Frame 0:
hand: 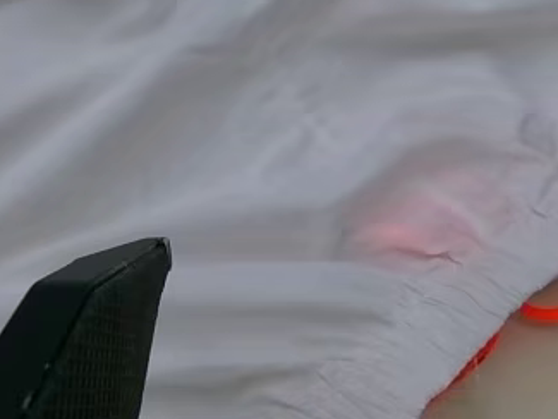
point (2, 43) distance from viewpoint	10.4 inches
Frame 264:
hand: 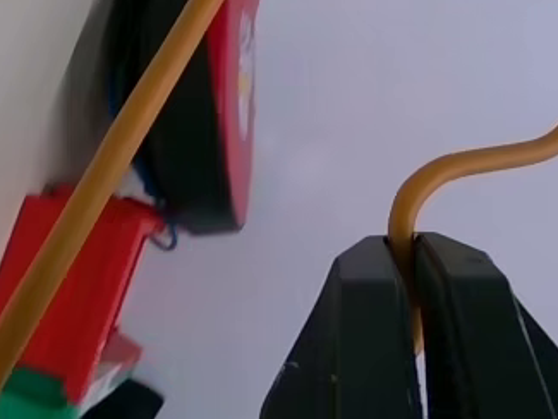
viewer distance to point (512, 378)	2.6 inches
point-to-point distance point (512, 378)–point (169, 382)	23.9 inches
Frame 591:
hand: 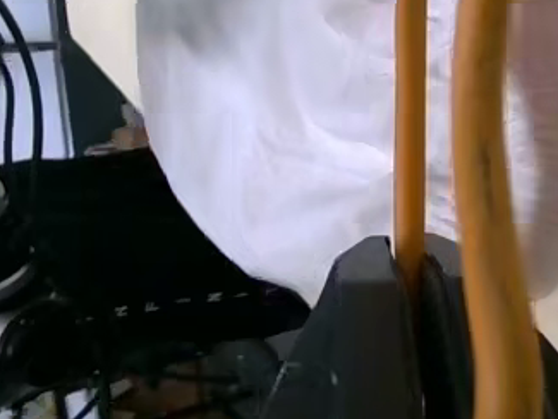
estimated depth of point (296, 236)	10.0 inches
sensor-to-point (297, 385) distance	2.6 inches
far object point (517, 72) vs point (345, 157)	point (345, 157)
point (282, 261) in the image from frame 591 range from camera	10.7 inches
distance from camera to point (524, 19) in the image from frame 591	5.1 inches
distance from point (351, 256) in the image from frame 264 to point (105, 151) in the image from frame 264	1.5 inches
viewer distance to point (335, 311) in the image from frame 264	2.9 inches
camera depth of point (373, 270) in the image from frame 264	3.2 inches
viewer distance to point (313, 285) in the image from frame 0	9.1 inches
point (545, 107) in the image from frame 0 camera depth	11.3 inches
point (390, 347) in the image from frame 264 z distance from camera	2.7 inches
